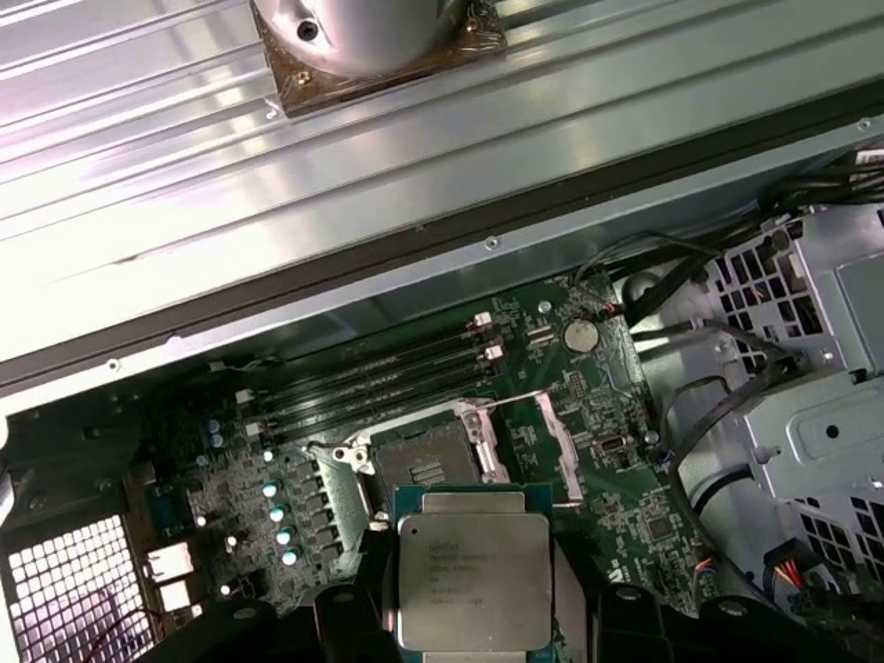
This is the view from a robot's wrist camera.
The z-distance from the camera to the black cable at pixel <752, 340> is 312 millimeters.
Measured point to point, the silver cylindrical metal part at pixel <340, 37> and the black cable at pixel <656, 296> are 257 millimeters apart.
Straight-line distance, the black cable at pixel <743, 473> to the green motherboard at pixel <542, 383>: 134 millimeters.
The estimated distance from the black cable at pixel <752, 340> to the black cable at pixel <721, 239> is 62 millimeters.
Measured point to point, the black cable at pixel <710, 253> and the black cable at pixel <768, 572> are 183 millimeters apart.
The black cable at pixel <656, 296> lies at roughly 344 millimeters from the camera.
